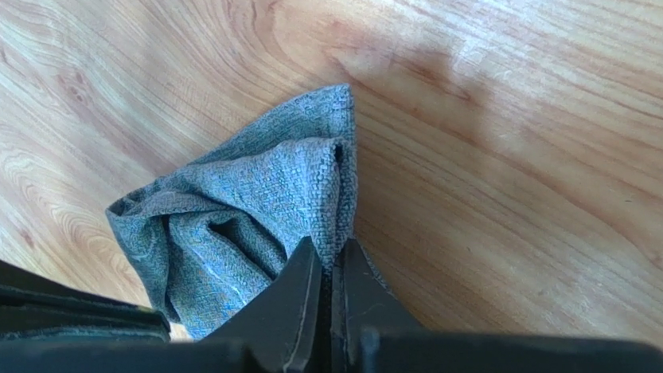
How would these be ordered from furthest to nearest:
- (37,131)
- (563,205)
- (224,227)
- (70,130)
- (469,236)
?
(37,131) > (70,130) > (224,227) > (469,236) > (563,205)

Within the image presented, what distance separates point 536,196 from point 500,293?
3.5 centimetres

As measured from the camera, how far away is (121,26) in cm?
22.2

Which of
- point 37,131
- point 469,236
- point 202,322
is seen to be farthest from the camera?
point 37,131

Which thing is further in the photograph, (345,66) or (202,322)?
(202,322)

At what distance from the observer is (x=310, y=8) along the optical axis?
163mm

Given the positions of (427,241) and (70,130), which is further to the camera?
(70,130)

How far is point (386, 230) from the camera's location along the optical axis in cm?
17.6

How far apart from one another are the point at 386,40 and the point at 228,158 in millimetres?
82

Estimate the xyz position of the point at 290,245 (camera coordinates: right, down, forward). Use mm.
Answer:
(-14, 20, 174)

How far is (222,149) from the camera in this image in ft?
0.667

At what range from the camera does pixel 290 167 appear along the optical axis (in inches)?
6.25

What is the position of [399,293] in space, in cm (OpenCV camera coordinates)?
(2.4, 3.8, 18.2)

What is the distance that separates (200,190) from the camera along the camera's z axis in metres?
0.198

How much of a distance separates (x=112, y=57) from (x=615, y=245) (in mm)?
214

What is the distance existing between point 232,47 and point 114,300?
0.375 feet

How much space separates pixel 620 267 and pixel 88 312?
186 millimetres

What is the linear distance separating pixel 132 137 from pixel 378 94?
0.141 metres

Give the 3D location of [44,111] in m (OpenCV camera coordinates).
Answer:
(-0.164, -0.043, 0.291)

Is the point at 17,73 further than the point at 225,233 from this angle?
Yes

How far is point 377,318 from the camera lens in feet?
0.285

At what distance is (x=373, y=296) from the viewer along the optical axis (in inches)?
3.85

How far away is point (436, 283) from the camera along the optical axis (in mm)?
172
